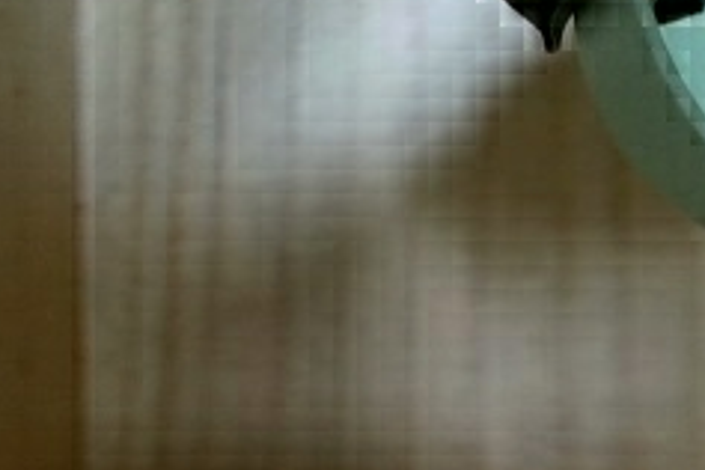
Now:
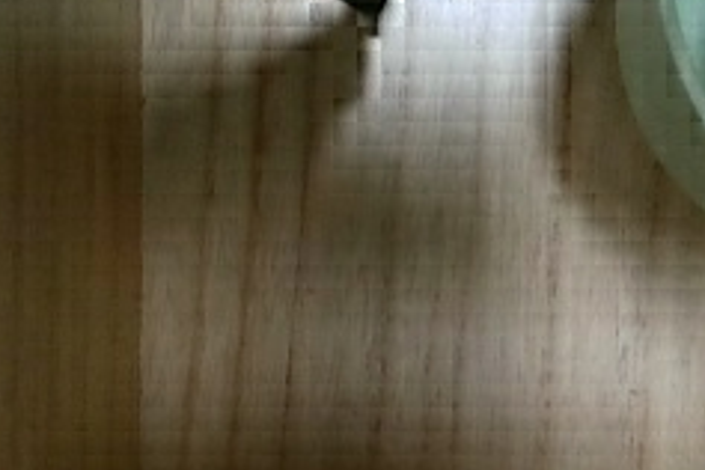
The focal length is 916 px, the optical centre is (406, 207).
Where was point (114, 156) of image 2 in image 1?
[67, 253]
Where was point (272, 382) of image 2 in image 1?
[193, 422]
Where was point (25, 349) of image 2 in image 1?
[13, 409]
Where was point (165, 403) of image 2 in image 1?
[108, 442]
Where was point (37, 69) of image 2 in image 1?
[17, 207]
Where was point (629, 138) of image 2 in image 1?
[465, 225]
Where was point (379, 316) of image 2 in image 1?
[276, 368]
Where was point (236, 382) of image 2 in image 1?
[164, 423]
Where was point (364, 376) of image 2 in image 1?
[265, 415]
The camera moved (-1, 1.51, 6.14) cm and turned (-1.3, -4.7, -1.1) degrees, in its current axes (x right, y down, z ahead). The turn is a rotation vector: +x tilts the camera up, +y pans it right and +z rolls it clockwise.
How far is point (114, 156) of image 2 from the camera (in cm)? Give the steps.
Match in image 1: (67, 253)
Lens distortion: small
Without the rotation = (67, 253) rotated by (1.3, 4.7, 1.1) degrees = (150, 226)
Parallax in y = 226 - 156 = 70 px
Pixels from centre = 226 - 207 = 19 px
Depth = (focal length × move down - pixels from centre × move ahead) / parallax = (916 × 1.51 - 19 × 6.14) / 70 = (1383.16 - 116.66) / 70 = 1266.5 / 70 = 18.1 cm
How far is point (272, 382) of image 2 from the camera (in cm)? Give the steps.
Match in image 1: (193, 422)
Lens distortion: small
Without the rotation = (193, 422) rotated by (1.3, 4.7, 1.1) degrees = (268, 394)
Parallax in y = 394 - 382 = 12 px
Pixels from centre = 394 - 207 = 187 px
Depth = (focal length × move down - pixels from centre × move ahead) / parallax = (916 × 1.51 - 187 × 6.14) / 12 = (1383.16 - 1148.18) / 12 = 234.98 / 12 = 19.6 cm
